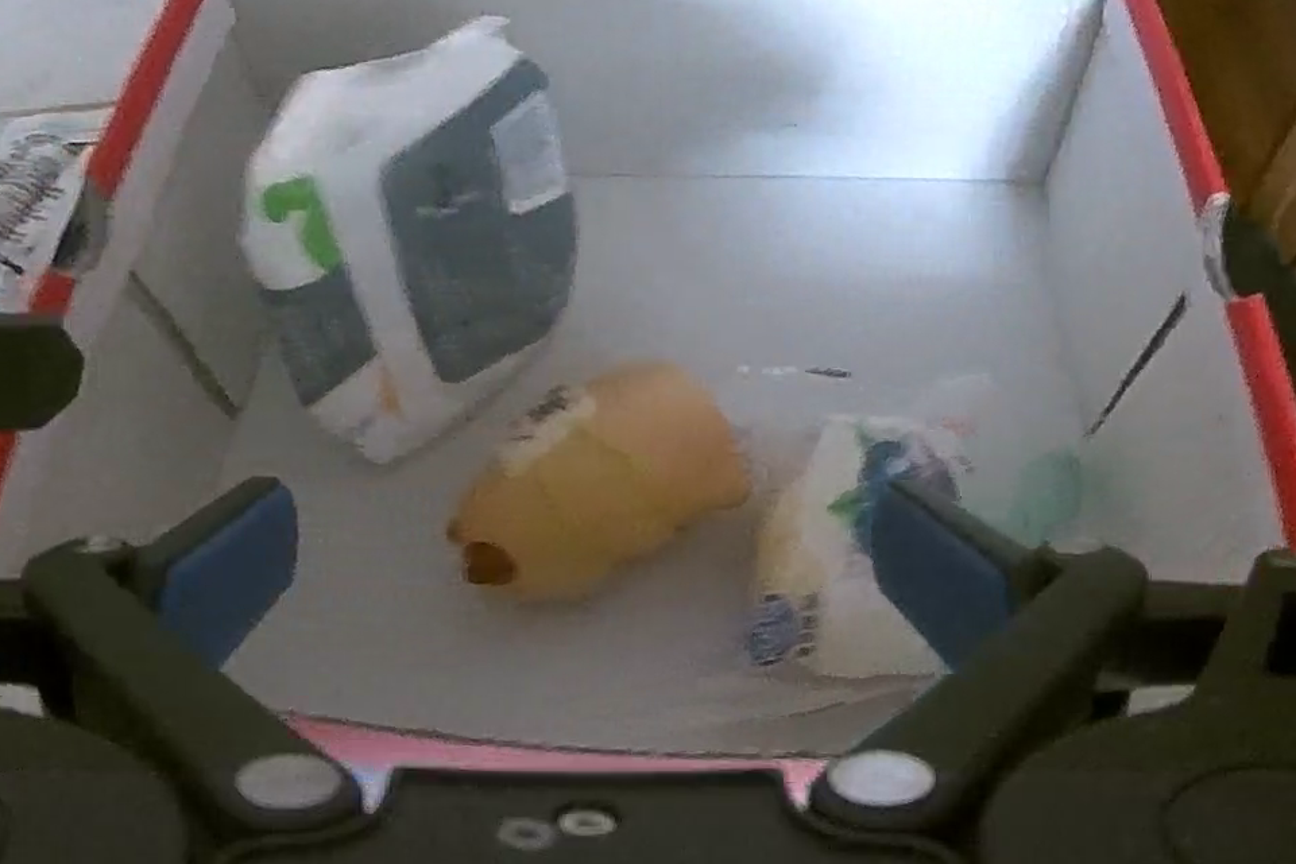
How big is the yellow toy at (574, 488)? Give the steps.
Real span ≈ 7.3 cm
Edges: (462, 554), (716, 405)
Apparent span = √((716 − 462)² + (554 − 405)²) = 294 px
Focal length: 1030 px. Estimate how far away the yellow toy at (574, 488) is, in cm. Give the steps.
Depth = focal length × real span ÷ apparent span = 1030 × 7.3 ÷ 294 = 25.6 cm
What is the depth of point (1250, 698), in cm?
6.3
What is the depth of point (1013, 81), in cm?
27.5
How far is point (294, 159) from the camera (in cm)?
20.7
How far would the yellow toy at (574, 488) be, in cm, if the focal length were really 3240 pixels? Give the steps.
Depth = focal length × real span ÷ apparent span = 3240 × 7.3 ÷ 294 = 80.4 cm
